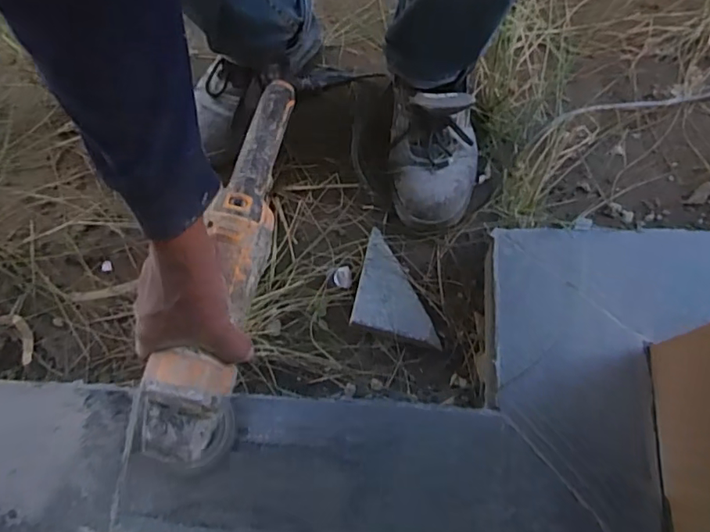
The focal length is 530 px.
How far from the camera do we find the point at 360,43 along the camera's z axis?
801 mm

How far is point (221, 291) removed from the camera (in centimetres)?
44.2

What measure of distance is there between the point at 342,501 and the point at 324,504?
0.017 meters

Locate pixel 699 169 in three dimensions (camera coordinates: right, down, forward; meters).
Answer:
(0.456, -0.128, 0.682)

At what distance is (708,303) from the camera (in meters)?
0.451

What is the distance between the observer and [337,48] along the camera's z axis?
31.63 inches

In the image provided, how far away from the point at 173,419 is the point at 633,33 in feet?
2.537

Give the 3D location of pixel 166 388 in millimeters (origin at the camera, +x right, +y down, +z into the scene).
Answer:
(-152, 99, 440)

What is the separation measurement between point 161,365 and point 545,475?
35.1 centimetres

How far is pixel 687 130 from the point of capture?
0.705m

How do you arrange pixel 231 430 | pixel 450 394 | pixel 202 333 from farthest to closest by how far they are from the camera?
pixel 450 394
pixel 231 430
pixel 202 333

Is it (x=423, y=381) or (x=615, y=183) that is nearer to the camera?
(x=423, y=381)

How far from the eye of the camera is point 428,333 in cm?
62.6

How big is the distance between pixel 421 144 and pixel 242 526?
1.511 feet

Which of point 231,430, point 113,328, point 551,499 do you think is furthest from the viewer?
point 113,328

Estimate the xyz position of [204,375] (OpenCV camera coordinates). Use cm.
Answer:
(-12.4, 9.0, 44.9)

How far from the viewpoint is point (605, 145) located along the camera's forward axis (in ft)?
2.328

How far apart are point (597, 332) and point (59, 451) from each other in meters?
0.536

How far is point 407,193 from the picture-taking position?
661 mm

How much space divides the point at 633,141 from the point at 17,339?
838 mm

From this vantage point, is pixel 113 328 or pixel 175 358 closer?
pixel 175 358

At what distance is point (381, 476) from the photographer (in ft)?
1.618

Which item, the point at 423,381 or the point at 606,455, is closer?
the point at 606,455
